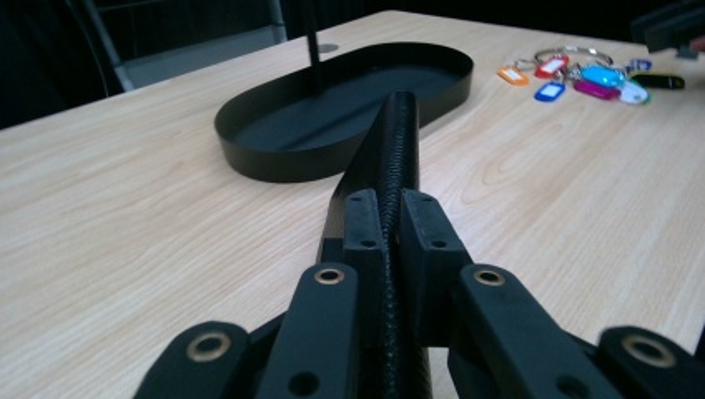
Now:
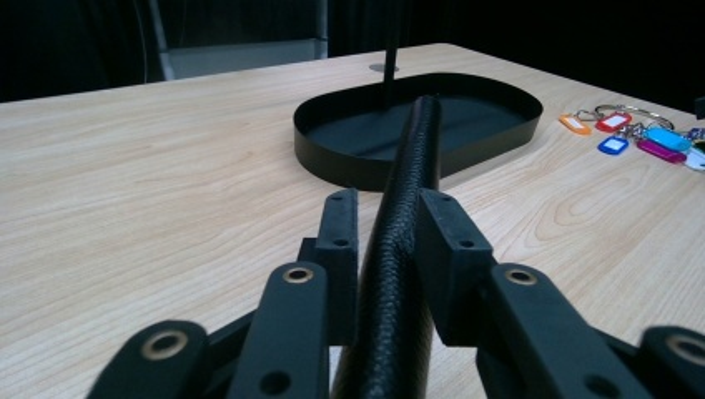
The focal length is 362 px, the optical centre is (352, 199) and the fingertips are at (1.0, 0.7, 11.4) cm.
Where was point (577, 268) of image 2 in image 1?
[500, 227]
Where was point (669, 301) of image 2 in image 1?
[586, 245]
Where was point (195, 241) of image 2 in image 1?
[118, 265]
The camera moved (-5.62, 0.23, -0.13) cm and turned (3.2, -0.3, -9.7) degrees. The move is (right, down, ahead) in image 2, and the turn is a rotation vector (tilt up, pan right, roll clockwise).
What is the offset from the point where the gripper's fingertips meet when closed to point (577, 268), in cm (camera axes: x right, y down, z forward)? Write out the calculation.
Match in image 1: (500, 227)
Lens distortion: small
Without the rotation = (500, 227) rotated by (-3.2, 0.3, 9.7) degrees = (495, 272)
Shift in x = 495 - 577 = -82 px
Pixels from centre = 495 - 352 = 143 px
Depth = (focal length * move right - pixels from centre * move ahead) / shift = (362 * (-5.62) - 143 * (-0.13)) / (-82) = (-2034.44 - (-18.59)) / (-82) = -2015.85 / (-82) = 24.6 cm
Right of the camera ≈ 15.5 cm
Down from the camera ≈ 4.7 cm
From the fingertips = (right, down, depth) - fingertips = (15.5, 4.7, 24.6) - (1.0, 0.7, 11.4) = (14.5, 4.0, 13.2) cm
Between the fingers? no
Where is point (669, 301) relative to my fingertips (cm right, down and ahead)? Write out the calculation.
Match in image 1: (586, 245)
Lens distortion: small
Without the rotation = (586, 245) rotated by (-3.2, 0.3, 9.7) degrees = (578, 306)
Shift in x = 578 - 669 = -91 px
Pixels from centre = 578 - 352 = 226 px
Depth = (focal length * move right - pixels from centre * move ahead) / shift = (362 * (-5.62) - 226 * (-0.13)) / (-91) = (-2034.44 - (-29.38)) / (-91) = -2005.06 / (-91) = 22.0 cm
Right of the camera ≈ 19.4 cm
Down from the camera ≈ 6.3 cm
From the fingertips = (right, down, depth) - fingertips = (19.4, 6.3, 22.0) - (1.0, 0.7, 11.4) = (18.4, 5.6, 10.6) cm
Between the fingers? no
